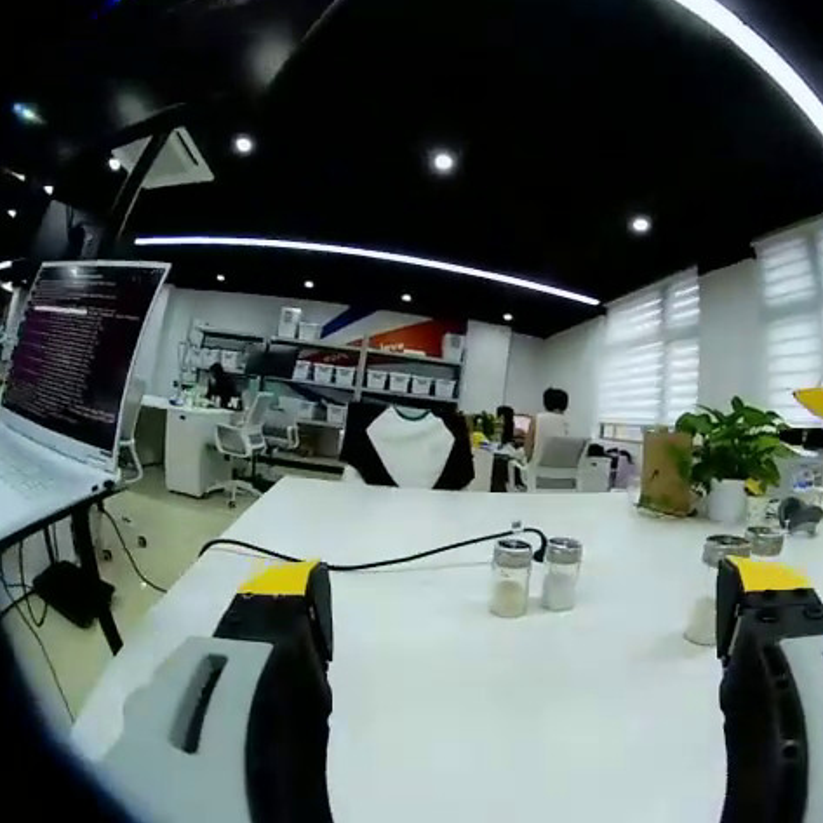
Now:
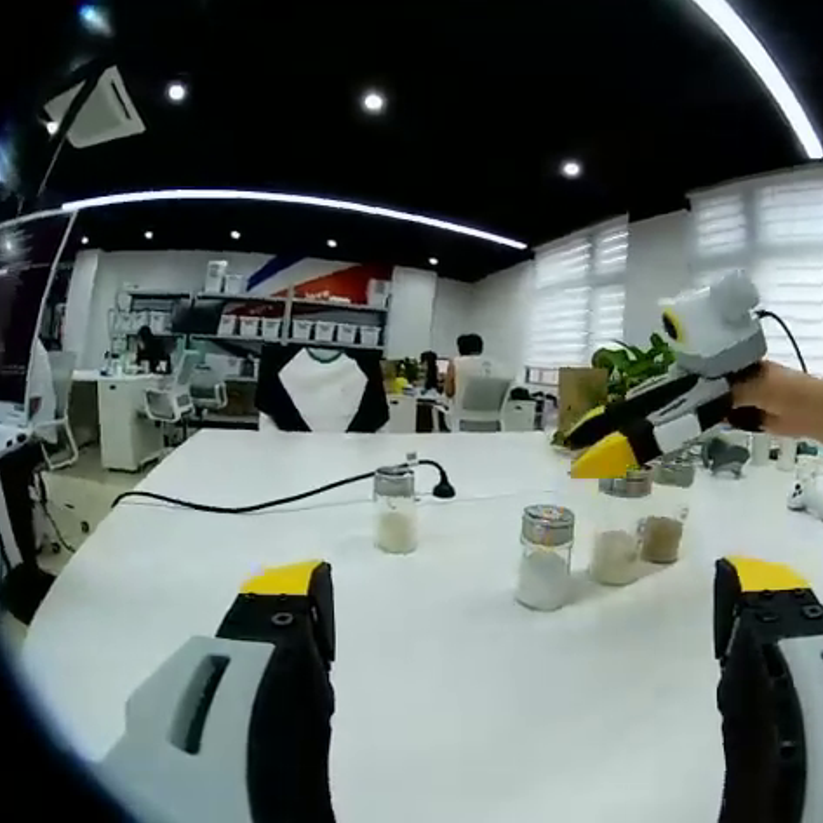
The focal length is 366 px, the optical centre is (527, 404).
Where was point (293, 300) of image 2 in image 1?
[367, 350]
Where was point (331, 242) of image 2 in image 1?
[405, 296]
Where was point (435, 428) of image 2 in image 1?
[511, 483]
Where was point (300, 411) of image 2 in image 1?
[386, 466]
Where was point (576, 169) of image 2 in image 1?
[645, 225]
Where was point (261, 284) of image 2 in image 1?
[336, 333]
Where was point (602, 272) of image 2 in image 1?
[674, 326]
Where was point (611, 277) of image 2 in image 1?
[683, 331]
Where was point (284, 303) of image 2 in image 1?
[359, 353]
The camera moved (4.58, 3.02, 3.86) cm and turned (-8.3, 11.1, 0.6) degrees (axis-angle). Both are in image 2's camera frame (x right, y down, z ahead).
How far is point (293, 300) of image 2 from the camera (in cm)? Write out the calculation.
Match in image 1: (367, 350)
Lens distortion: too large to triangulate
Depth ~ 405.6 cm
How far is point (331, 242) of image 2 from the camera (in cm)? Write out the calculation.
Match in image 1: (405, 296)
Lens distortion: too large to triangulate
Depth ~ 417.5 cm
